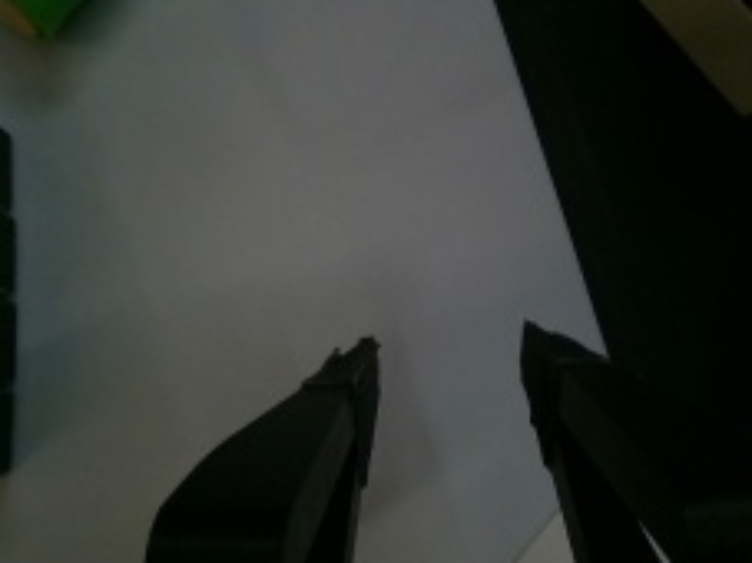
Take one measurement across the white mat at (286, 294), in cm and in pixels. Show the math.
Actual size ~ 21.0 cm
Opposite edges: (18, 294), (588, 294)
Apparent size = 588 - 18 = 570 px
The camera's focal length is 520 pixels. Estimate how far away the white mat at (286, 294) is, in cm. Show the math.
Depth = focal length * actual size / apparent size = 520 * 21.0 / 570 = 19.2 cm
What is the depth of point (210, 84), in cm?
19.8
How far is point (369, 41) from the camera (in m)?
0.214
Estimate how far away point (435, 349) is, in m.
0.200
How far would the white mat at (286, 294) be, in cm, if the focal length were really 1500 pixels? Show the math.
Depth = focal length * actual size / apparent size = 1500 * 21.0 / 570 = 55.3 cm
